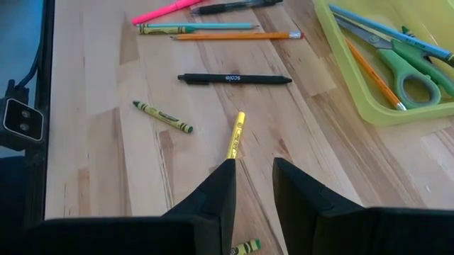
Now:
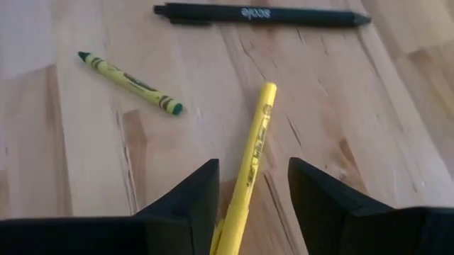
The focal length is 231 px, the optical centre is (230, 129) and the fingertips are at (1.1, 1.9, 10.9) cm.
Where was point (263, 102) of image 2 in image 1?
[237, 121]
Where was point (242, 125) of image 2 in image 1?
[226, 134]
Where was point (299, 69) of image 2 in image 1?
[257, 105]
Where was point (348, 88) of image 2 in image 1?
[283, 114]
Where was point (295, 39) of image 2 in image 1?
[254, 90]
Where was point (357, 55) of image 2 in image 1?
[287, 97]
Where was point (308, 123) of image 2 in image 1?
[262, 132]
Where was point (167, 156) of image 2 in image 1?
[185, 154]
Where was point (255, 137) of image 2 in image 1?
[233, 139]
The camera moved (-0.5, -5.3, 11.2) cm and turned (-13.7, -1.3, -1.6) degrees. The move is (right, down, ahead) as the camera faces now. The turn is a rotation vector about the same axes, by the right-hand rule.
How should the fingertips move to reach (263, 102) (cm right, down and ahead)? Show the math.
Same point in image 1: (237, 121)
Lens distortion: small
Corrected for the turn = (237, 121) rotated by (13.7, 1.3, 1.6) degrees = (244, 64)
Disparity in y = 64 - 102 = -38 px
Pixels from centre = 64 - 129 = -65 px
Depth = (focal length * move down - pixels from centre * move ahead) / disparity = (231 * (-5.3) - (-65) * 11.2) / (-38) = (-1224.3 - (-728)) / (-38) = -496.3 / (-38) = 13.1 cm
Right of the camera = (x - centre x) * depth / focal length = (263 - 230) * 13.1 / 231 = 1.9 cm
Down from the camera = (y - centre y) * depth / focal length = (102 - 129) * 13.1 / 231 = -1.5 cm
From the fingertips = (right, down, depth) - fingertips = (1.9, -1.5, 13.1) - (1.1, 1.9, 10.9) = (0.8, -3.4, 2.2) cm
Between the fingers? no
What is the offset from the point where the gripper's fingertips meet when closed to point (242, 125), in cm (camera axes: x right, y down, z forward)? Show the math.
Same point in image 1: (226, 134)
Lens distortion: small
Corrected for the turn = (226, 134) rotated by (13.7, 1.3, 1.6) degrees = (232, 78)
Disparity in y = 78 - 125 = -47 px
Pixels from centre = 78 - 129 = -51 px
Depth = (focal length * move down - pixels from centre * move ahead) / disparity = (231 * (-5.3) - (-51) * 11.2) / (-47) = (-1224.3 - (-571.2)) / (-47) = -653.1 / (-47) = 13.9 cm
Right of the camera = (x - centre x) * depth / focal length = (242 - 230) * 13.9 / 231 = 0.7 cm
Down from the camera = (y - centre y) * depth / focal length = (125 - 129) * 13.9 / 231 = -0.2 cm
From the fingertips = (right, down, depth) - fingertips = (0.7, -0.2, 13.9) - (1.1, 1.9, 10.9) = (-0.4, -2.1, 3.0) cm
Between the fingers? no
